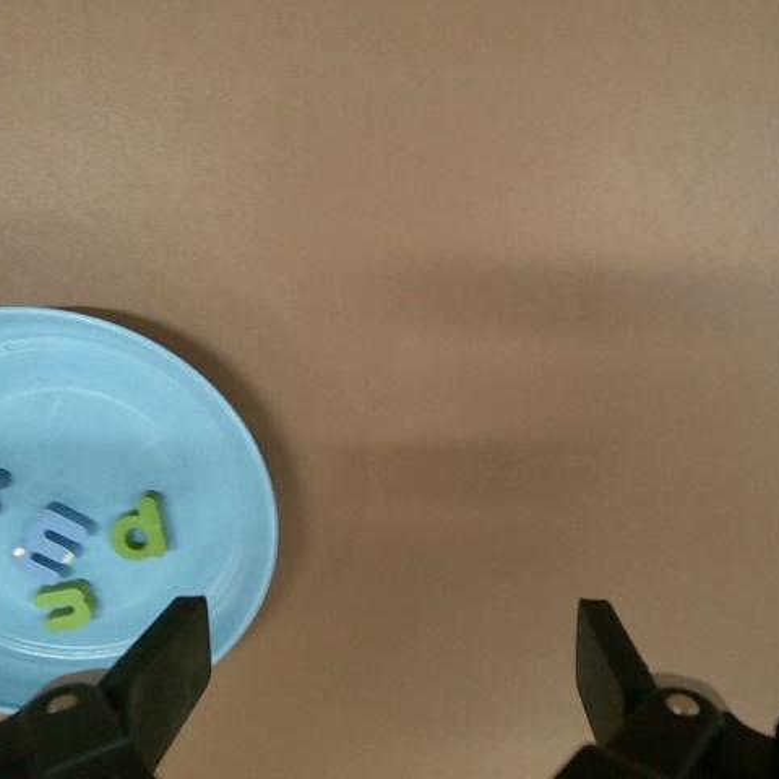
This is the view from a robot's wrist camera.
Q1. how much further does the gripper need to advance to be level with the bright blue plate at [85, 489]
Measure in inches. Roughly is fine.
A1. 5 in.

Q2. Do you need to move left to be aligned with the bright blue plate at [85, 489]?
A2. Yes.

